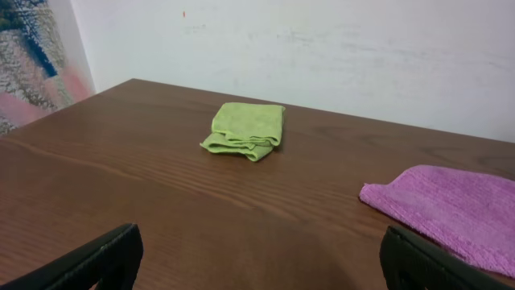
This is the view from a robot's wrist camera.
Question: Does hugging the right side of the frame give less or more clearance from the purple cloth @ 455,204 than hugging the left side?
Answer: less

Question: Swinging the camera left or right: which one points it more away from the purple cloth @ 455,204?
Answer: left

